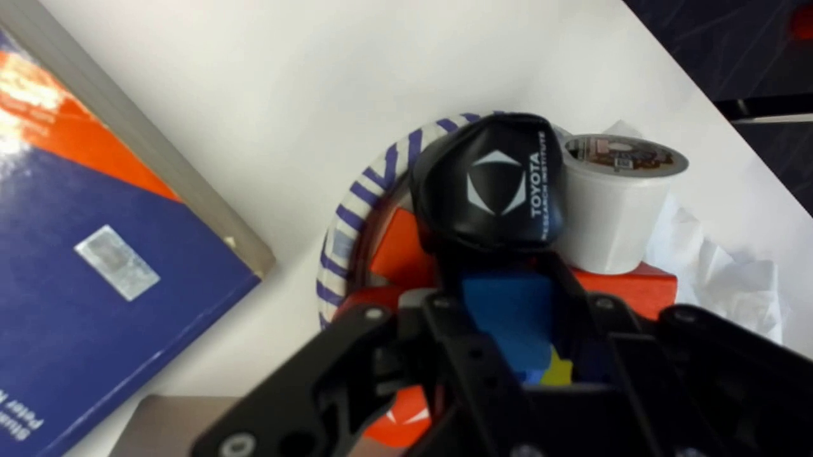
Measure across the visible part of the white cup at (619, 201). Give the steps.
True size ≈ 5.6 cm
Edges: (610, 274), (627, 137)
Apparent size = √((627 − 610)² + (274 − 137)²) = 138 px
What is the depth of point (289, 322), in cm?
23.2
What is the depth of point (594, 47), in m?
0.239
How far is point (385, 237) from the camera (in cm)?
17.2
